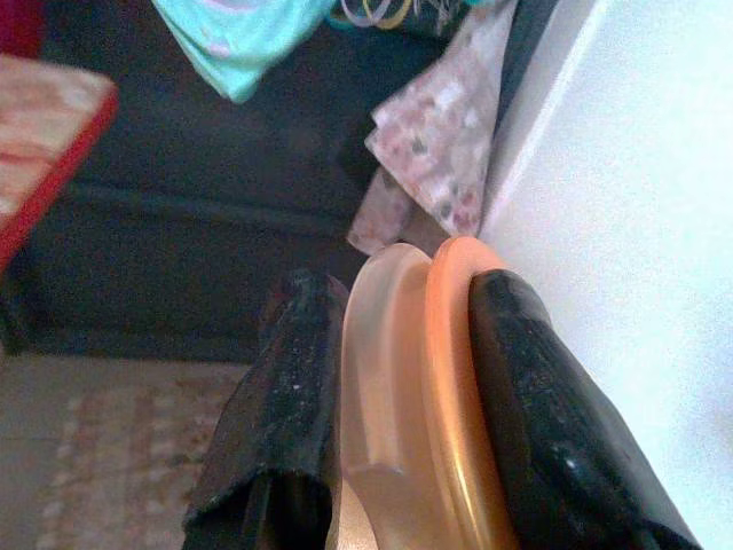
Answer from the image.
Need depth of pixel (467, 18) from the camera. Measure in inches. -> 23.2in
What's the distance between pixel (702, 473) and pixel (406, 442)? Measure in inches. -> 18.2in
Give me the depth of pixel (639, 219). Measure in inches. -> 19.2in
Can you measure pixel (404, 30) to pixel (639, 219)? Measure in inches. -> 14.3in
